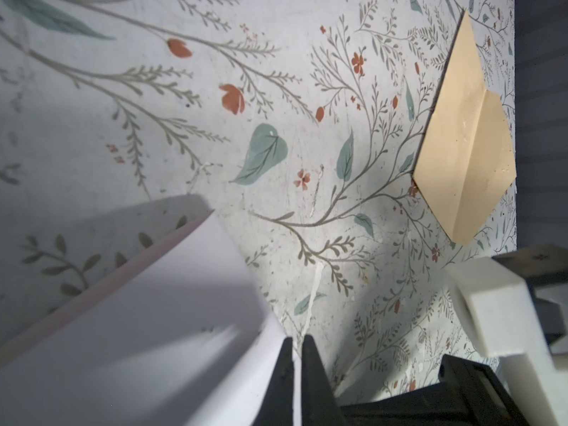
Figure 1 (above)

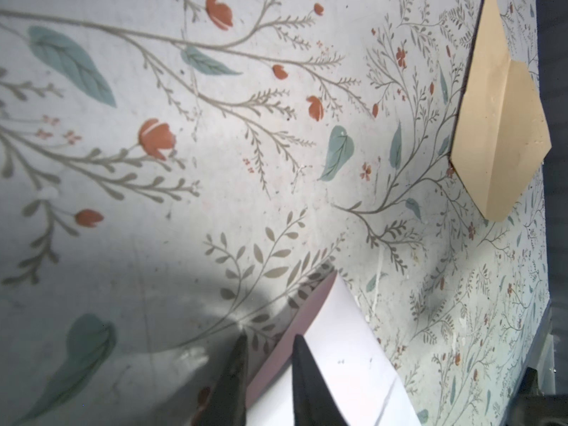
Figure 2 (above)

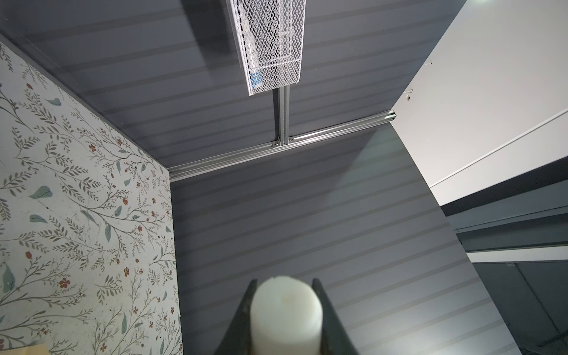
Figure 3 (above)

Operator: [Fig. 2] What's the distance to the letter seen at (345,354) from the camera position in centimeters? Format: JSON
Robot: {"value_cm": 12.2}
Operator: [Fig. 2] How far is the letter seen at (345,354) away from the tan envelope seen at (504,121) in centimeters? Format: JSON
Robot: {"value_cm": 35.0}
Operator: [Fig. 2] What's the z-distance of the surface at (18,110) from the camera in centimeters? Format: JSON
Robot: {"value_cm": 5.7}
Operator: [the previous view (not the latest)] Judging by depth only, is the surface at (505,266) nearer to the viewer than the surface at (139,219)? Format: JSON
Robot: {"value": false}
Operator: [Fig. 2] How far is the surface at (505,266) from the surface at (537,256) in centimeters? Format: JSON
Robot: {"value_cm": 19.8}
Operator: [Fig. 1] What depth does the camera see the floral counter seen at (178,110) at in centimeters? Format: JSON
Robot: {"value_cm": 9.3}
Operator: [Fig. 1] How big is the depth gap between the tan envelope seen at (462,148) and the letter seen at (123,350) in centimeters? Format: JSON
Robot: {"value_cm": 17.9}
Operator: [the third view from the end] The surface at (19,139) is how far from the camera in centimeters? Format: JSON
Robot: {"value_cm": 7.0}
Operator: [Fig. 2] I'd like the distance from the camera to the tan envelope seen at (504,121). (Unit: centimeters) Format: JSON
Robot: {"value_cm": 31.2}
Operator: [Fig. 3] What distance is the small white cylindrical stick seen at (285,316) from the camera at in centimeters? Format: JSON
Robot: {"value_cm": 6.6}
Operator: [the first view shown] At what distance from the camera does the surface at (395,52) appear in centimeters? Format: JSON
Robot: {"value_cm": 18.0}
